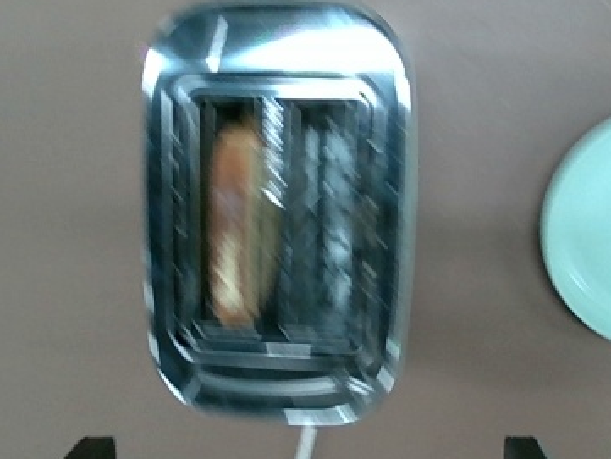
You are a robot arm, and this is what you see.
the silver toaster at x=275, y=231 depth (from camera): 38 cm.
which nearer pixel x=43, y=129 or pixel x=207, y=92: Pixel x=207, y=92.
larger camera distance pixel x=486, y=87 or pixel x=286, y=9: Pixel x=486, y=87.
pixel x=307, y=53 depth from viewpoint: 35 cm.
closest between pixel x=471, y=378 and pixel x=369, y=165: Pixel x=369, y=165.
